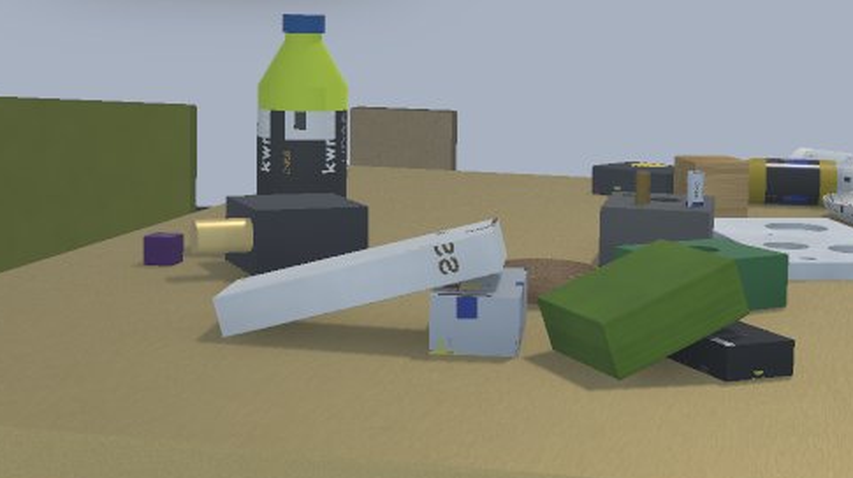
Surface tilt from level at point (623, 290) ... 21 deg
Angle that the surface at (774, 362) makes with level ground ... 90 deg
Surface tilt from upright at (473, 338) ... 0 deg
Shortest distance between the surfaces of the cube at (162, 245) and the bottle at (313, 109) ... 3.1 inches
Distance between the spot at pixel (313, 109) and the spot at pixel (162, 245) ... 5.7 inches
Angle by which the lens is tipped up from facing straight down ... 81 deg
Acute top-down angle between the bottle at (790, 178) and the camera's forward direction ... 82 deg
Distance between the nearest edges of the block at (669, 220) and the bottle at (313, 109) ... 7.4 inches
